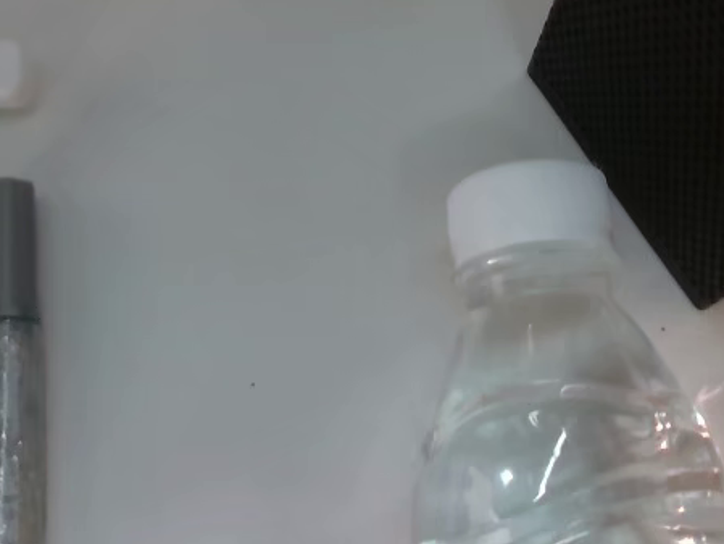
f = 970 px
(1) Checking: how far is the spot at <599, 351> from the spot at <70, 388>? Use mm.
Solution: Around 113 mm.
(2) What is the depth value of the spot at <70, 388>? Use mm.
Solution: Around 211 mm.
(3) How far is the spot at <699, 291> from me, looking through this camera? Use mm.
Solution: Around 213 mm.
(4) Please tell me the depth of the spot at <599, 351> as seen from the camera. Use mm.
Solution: Around 206 mm.
